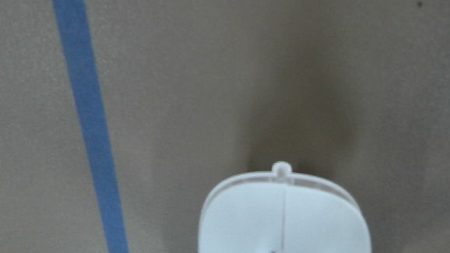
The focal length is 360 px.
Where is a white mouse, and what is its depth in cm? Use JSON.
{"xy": [279, 219], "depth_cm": 11.7}
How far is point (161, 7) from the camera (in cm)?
11.1
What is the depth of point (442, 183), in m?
0.139
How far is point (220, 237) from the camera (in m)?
0.125
